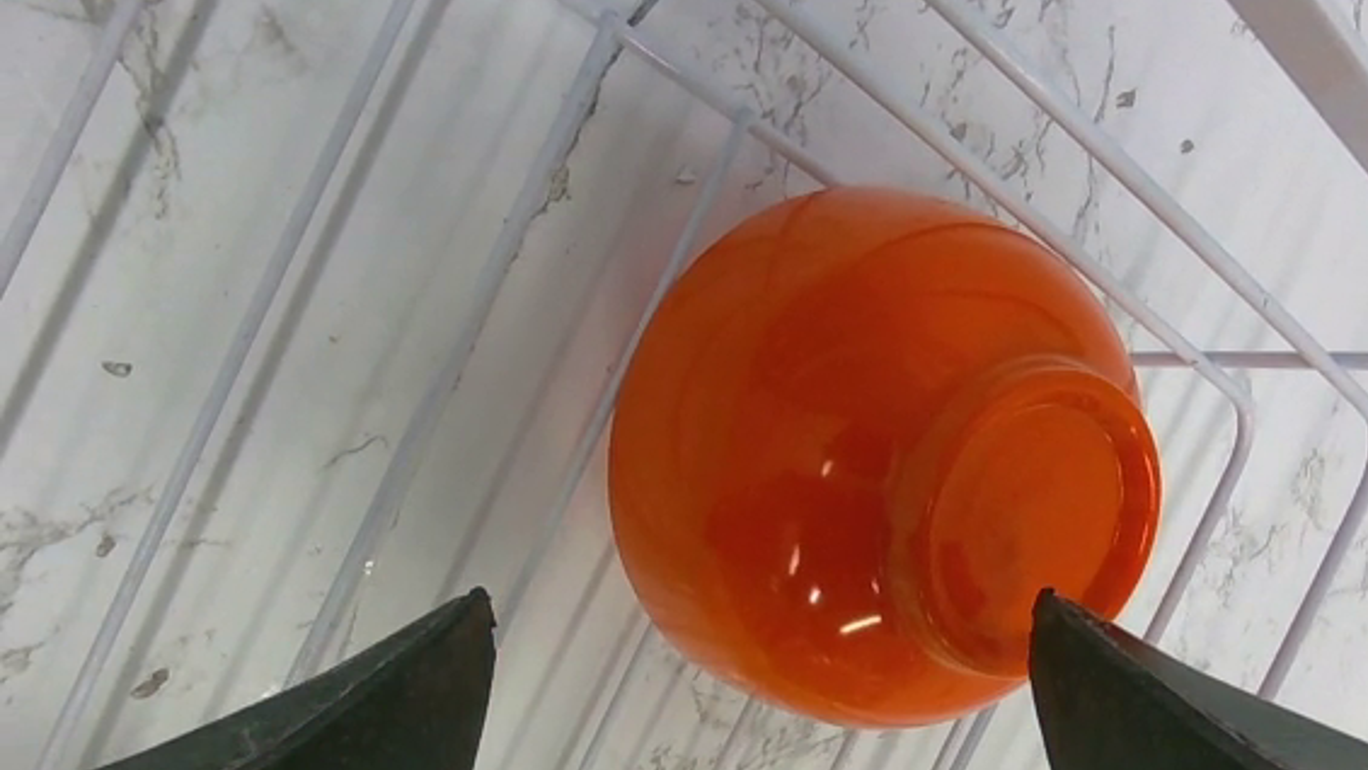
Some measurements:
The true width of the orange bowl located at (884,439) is ninety-eight millimetres.
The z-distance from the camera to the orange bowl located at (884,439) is one hundred forty-three millimetres.
